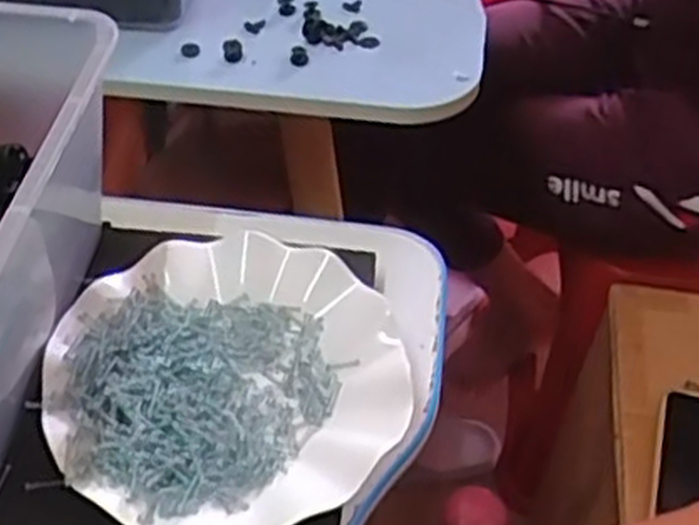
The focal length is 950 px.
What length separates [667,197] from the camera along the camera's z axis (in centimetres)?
83.6

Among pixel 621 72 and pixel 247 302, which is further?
pixel 621 72

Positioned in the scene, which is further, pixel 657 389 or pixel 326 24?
pixel 657 389

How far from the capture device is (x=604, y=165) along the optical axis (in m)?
0.846

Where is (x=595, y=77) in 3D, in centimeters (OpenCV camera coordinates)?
(23.4, -17.6, 90.1)

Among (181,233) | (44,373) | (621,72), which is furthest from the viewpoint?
(621,72)

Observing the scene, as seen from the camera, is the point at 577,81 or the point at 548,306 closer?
the point at 577,81

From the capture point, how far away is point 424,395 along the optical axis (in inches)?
21.23

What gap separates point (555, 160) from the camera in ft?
2.815

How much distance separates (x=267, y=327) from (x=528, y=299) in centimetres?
69.3

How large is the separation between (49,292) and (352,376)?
0.173 m

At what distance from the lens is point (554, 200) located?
890 millimetres

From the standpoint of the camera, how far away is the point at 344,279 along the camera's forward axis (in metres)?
0.544

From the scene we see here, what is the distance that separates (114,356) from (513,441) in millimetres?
838

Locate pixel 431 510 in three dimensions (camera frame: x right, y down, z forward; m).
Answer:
(0.098, 0.297, 1.159)

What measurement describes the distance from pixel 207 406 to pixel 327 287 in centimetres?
11.3

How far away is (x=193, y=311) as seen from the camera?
529 mm

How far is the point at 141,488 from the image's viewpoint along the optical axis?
1.463 ft

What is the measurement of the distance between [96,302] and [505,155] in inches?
17.88

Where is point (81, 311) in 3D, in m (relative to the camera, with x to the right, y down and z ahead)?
(-0.148, 0.027, 0.519)

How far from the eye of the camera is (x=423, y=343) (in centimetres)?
56.0

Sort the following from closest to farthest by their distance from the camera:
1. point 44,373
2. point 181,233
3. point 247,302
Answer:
point 44,373 < point 247,302 < point 181,233

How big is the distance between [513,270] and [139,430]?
750 millimetres
